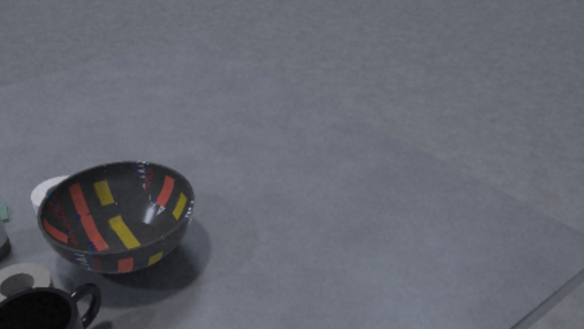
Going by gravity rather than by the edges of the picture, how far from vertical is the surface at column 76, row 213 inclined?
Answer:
About 37 degrees
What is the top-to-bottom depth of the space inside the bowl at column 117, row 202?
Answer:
About 56 millimeters
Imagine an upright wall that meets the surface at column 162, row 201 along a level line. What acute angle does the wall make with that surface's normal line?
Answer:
About 51 degrees
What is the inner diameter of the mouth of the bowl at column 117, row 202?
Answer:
About 148 millimeters
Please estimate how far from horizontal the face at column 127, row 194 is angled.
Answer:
About 52 degrees
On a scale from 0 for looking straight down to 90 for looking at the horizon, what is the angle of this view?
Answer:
About 57 degrees
